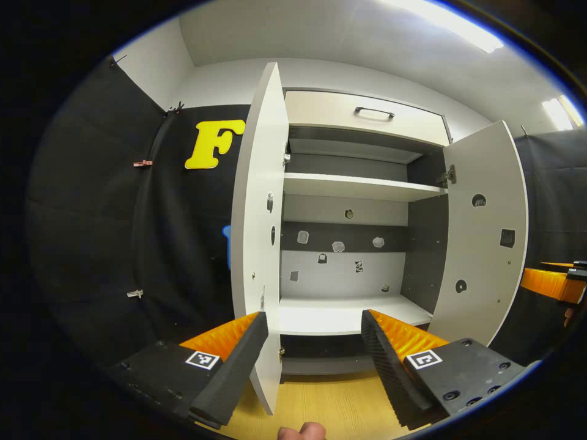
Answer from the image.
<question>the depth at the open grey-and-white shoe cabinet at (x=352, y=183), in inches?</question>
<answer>18.6 in.</answer>
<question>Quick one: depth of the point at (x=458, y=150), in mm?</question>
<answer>370 mm.</answer>
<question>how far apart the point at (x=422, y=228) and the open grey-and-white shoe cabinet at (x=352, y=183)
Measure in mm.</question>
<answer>370 mm.</answer>
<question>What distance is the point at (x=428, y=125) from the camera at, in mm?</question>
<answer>438 mm.</answer>
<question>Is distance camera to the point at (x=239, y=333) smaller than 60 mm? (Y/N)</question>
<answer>N.</answer>
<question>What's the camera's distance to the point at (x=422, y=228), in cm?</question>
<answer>59.9 cm.</answer>
